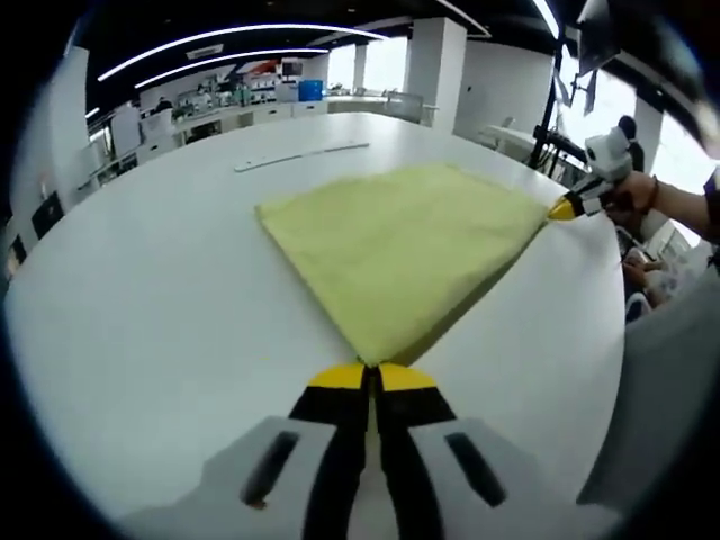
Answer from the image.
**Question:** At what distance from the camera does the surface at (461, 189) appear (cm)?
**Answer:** It's roughly 31.6 centimeters from the lens.

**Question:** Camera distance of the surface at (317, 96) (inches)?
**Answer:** About 80.4 inches from the camera.

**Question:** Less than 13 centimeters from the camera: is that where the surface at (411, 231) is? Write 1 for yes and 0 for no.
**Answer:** 0

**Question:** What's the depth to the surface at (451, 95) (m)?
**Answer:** It's about 3.343 meters away.

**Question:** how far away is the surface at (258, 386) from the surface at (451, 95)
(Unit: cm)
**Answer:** Straight line: 480.9 centimeters.

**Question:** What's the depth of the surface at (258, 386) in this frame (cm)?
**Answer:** The camera is 11.1 centimeters from the surface at (258, 386).

